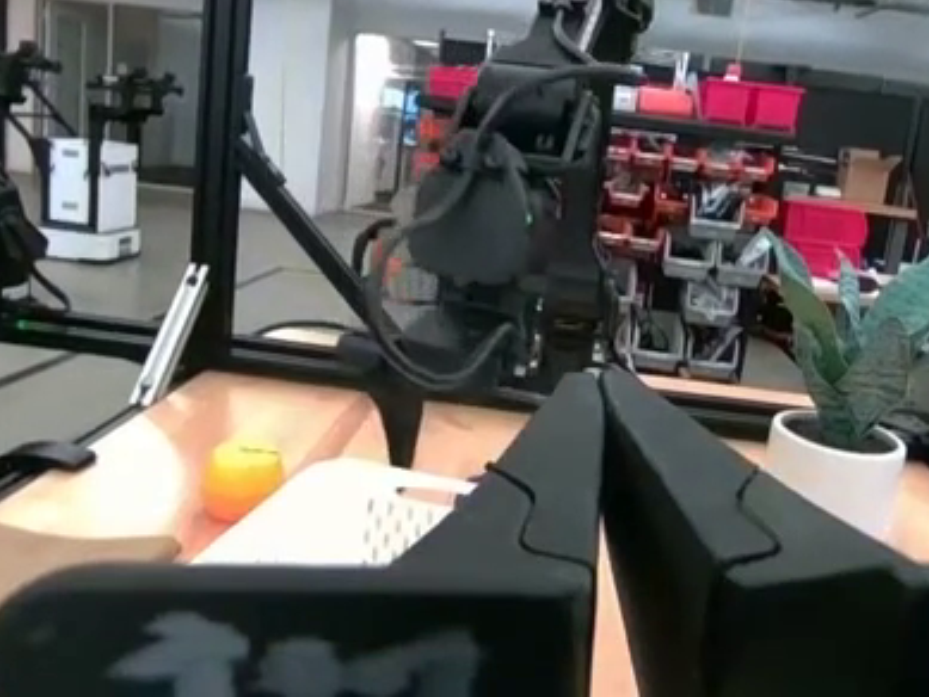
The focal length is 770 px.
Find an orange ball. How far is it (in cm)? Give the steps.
Pixel: (242, 473)
Endpoints: (203, 505), (269, 450)
Size in pixels = √((269 - 203)² + (505 - 450)²) = 86 px
Physical size ≈ 5.2 cm
Depth = focal length · physical size / size in pixels = 770 · 5.2 / 86 = 46.6 cm
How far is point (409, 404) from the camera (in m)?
0.50
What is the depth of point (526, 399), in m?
0.76
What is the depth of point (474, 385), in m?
0.42
